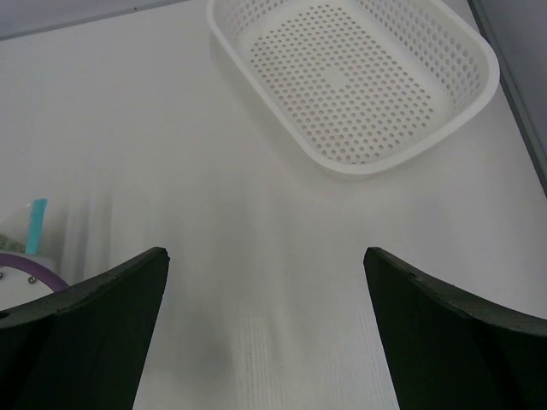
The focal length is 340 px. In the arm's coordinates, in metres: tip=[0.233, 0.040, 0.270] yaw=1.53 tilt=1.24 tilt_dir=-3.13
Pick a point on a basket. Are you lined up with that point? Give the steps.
Basket: at (359, 78)
Where the gripper would land, going straight down: (301, 302)
Gap right in the image ~ 0.092 m
Gap up in the image ~ 0.302 m
Image right, in the arm's axes = (cos(yaw), sin(yaw)) = (cos(1.53), sin(1.53)) = (0.041, 0.999)
Image up, in the arm's axes = (-sin(yaw), cos(yaw)) = (-0.999, 0.041)
Move = gap right * image right + gap up * image up = 0.092 * (0.041, 0.999) + 0.302 * (-0.999, 0.041) = (-0.298, 0.104) m
New position = tip + move = (0.233, 0.040) + (-0.298, 0.104) = (-0.065, 0.144) m
Length of the move = sqrt((-0.298)**2 + 0.104**2) = 0.316 m
Lined up (within 0.02 m)? 0.316 >= 0.02, so no
